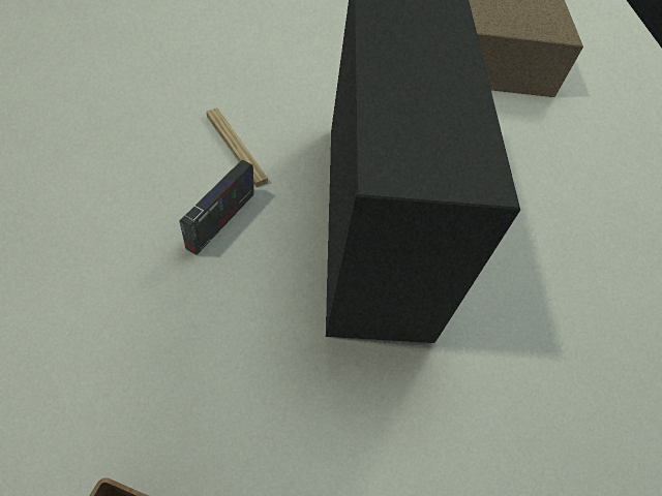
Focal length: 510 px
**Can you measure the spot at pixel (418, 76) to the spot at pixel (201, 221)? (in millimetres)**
about 164 mm

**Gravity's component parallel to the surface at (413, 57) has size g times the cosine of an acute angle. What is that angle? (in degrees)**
about 90 degrees

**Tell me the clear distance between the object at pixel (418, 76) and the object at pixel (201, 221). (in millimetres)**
about 57 mm

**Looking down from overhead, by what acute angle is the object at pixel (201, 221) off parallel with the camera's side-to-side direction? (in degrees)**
about 59 degrees

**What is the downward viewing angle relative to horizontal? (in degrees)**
about 55 degrees

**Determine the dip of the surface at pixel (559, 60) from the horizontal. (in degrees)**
about 90 degrees

